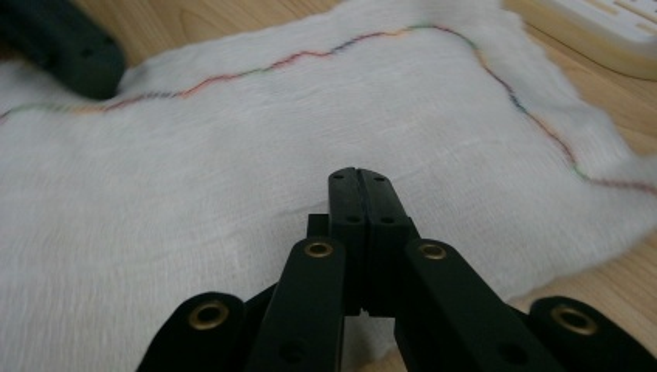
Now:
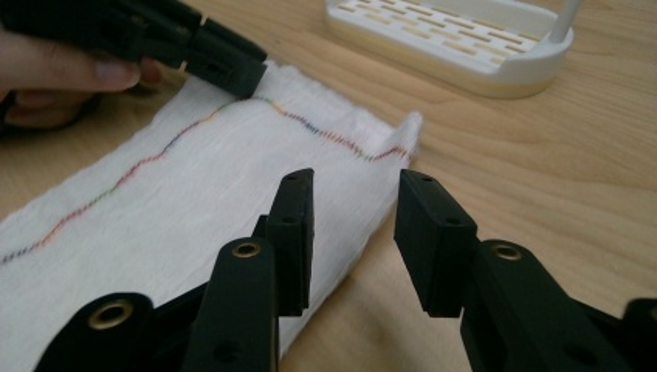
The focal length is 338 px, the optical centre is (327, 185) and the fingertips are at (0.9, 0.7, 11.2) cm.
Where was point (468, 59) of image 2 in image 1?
[609, 20]
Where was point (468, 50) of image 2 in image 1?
[608, 8]
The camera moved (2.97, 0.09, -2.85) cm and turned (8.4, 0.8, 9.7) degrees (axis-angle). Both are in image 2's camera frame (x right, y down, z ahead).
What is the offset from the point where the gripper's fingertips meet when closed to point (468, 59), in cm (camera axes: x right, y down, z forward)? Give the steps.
Same point in image 1: (609, 20)
Lens distortion: small
With the camera's turn undone = (609, 20) rotated by (-8.4, -0.8, -9.7) degrees = (558, 39)
Disparity in x = 558 − 468 = 90 px
Pixels from centre = 558 − 327 = 231 px
Depth = (focal length × move right − pixels from centre × move ahead) ÷ disparity = (338 × 2.97 − 231 × (-2.85)) ÷ 90 = (1003.86 − (-658.35)) ÷ 90 = 1662.21 ÷ 90 = 18.5 cm
Right of the camera = (x − centre x) × depth ÷ focal length = (468 − 327) × 18.5 ÷ 338 = 7.7 cm
Down from the camera = (y − centre y) × depth ÷ focal length = (59 − 185) × 18.5 ÷ 338 = -6.9 cm
From the fingertips = (right, down, depth) − fingertips = (7.7, -6.9, 18.5) − (0.9, 0.7, 11.2) = (6.8, -7.6, 7.3) cm
Between the fingers? no
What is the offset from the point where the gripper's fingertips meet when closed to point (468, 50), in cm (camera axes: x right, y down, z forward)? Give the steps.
Same point in image 1: (608, 8)
Lens distortion: small
With the camera's turn undone = (608, 8) rotated by (-8.4, -0.8, -9.7) degrees = (554, 29)
Disparity in x = 554 − 468 = 86 px
Pixels from centre = 554 − 327 = 227 px
Depth = (focal length × move right − pixels from centre × move ahead) ÷ disparity = (338 × 2.97 − 227 × (-2.85)) ÷ 86 = (1003.86 − (-646.95)) ÷ 86 = 1650.81 ÷ 86 = 19.2 cm
Right of the camera ≈ 8.1 cm
Down from the camera ≈ -7.8 cm
From the fingertips = (right, down, depth) − fingertips = (8.1, -7.8, 19.2) − (0.9, 0.7, 11.2) = (7.2, -8.5, 8.0) cm
Between the fingers? no
